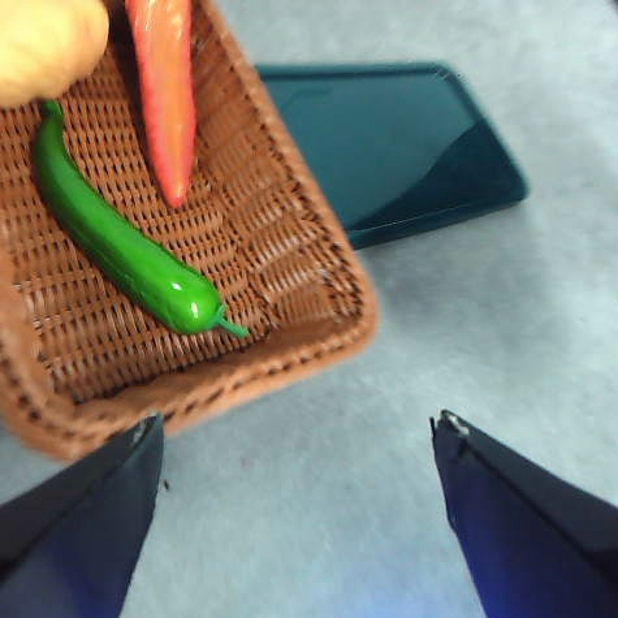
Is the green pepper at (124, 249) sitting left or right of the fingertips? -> left
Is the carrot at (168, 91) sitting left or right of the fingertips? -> left
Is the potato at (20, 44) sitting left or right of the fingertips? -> left
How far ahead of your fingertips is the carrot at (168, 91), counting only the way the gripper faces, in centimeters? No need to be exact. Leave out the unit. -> 25
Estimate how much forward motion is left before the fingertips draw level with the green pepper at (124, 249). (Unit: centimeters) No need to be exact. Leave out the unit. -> 17
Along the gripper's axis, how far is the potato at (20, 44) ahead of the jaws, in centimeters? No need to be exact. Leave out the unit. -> 21
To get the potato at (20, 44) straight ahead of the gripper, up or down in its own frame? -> up
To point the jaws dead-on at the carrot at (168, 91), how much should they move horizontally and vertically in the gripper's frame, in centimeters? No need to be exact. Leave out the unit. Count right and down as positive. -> (-8, -7)
